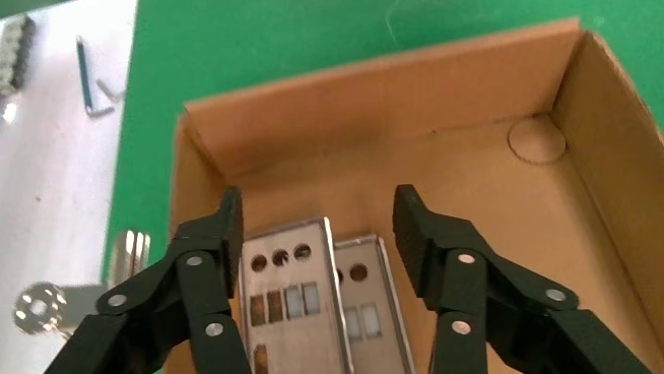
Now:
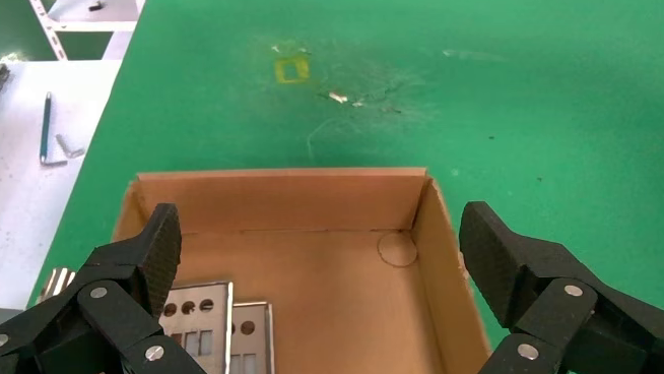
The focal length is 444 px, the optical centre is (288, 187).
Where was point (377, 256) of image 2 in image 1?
[510, 155]
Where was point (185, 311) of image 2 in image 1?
[277, 262]
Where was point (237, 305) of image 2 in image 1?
[338, 246]
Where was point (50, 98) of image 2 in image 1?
[80, 42]
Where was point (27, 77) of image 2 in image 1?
[53, 24]
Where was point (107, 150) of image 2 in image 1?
[146, 85]
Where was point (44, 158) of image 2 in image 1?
[90, 108]
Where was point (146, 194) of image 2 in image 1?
[201, 128]
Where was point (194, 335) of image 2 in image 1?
[295, 291]
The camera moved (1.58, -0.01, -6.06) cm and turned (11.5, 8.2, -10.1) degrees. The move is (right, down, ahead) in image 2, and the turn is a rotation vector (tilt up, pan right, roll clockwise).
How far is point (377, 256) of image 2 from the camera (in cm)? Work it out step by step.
Match in image 1: (510, 155)
Lens distortion: small
Corrected for the turn = (510, 155) rotated by (-11.5, -8.2, 10.1) degrees = (432, 276)
Disparity in x = 432 − 377 = 55 px
Pixels from centre = 432 − 288 = 144 px
Depth = (focal length × move right − pixels from centre × move ahead) ÷ disparity = (444 × 1.58 − 144 × (-6.06)) ÷ 55 = (701.52 − (-872.64)) ÷ 55 = 1574.16 ÷ 55 = 28.6 cm
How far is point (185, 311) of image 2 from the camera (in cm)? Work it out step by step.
Match in image 1: (277, 262)
Lens distortion: small
Corrected for the turn = (277, 262) rotated by (-11.5, -8.2, 10.1) degrees = (188, 351)
Disparity in y = 351 − 311 = 40 px
Pixels from centre = 351 − 187 = 164 px
Depth = (focal length × move down − pixels from centre × move ahead) ÷ disparity = (444 × (-0.01) − 164 × (-6.06)) ÷ 40 = (-4.44 − (-993.84)) ÷ 40 = 989.4 ÷ 40 = 24.7 cm
